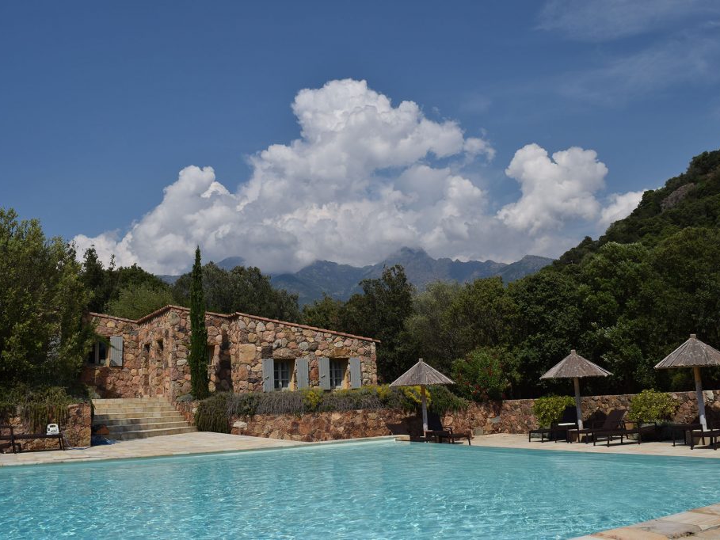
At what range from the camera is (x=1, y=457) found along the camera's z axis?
13.1 metres

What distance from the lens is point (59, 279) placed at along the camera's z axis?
54.5ft

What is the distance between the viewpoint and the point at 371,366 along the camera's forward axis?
922 inches

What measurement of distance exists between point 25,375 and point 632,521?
49.0 feet

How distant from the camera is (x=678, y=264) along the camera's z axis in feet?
79.0

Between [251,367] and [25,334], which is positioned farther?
[251,367]

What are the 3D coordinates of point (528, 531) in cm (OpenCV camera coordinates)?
(187, 290, 653)

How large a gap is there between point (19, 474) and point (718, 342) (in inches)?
865

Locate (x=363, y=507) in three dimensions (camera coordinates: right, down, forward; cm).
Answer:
(4, 334, 821)

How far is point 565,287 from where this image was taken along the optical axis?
25.5m

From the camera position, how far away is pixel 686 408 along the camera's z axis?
15081 millimetres

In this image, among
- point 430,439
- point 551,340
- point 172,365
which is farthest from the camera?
point 551,340

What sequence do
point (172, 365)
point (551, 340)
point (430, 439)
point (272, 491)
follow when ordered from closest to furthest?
point (272, 491), point (430, 439), point (172, 365), point (551, 340)

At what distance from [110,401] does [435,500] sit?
15009mm

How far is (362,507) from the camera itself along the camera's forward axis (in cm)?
827

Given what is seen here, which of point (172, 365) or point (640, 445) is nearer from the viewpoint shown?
point (640, 445)

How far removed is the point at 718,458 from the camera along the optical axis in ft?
35.9

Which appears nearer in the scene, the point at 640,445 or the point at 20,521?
the point at 20,521

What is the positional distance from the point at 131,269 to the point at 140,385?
22.0 meters

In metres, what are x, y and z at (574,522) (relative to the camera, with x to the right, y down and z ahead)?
(2.50, 2.95, 6.86)

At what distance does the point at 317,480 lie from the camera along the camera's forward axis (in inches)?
426

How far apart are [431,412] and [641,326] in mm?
10714

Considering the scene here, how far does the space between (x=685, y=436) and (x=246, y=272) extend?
30.7 m
